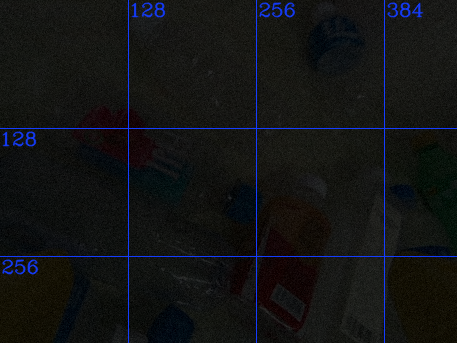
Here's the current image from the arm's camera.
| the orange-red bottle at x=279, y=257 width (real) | 0.057 meters |
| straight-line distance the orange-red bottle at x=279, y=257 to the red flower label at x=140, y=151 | 0.118 meters |
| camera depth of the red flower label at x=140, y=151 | 0.215 meters |
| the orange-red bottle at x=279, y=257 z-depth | 0.218 meters |
